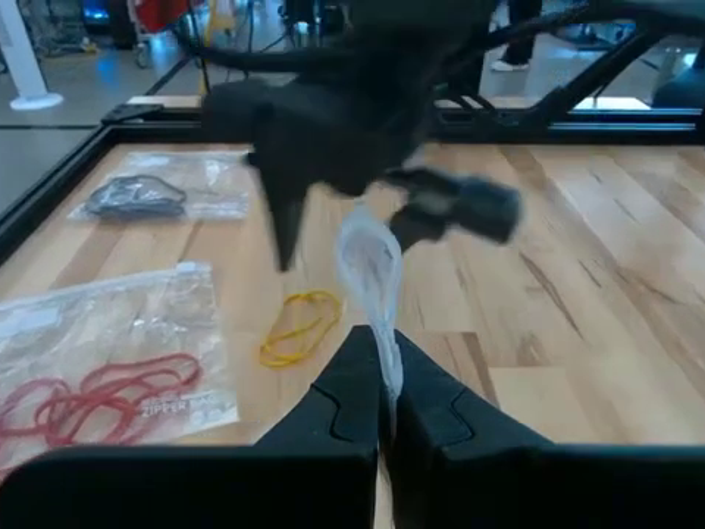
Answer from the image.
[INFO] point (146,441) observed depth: 247 millimetres
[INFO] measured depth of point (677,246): 414 millimetres
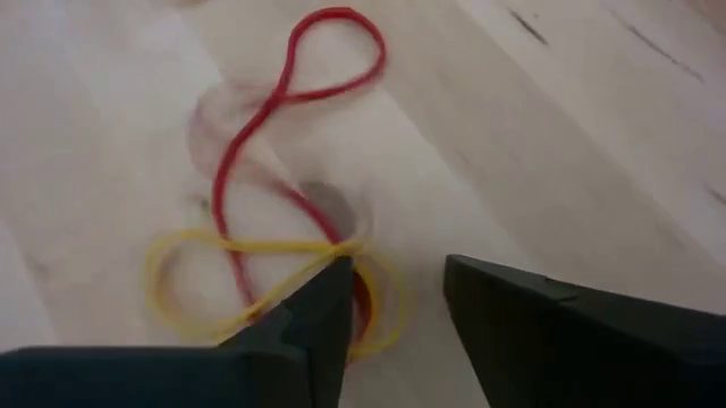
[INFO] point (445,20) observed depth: 136 millimetres
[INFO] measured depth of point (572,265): 110 millimetres
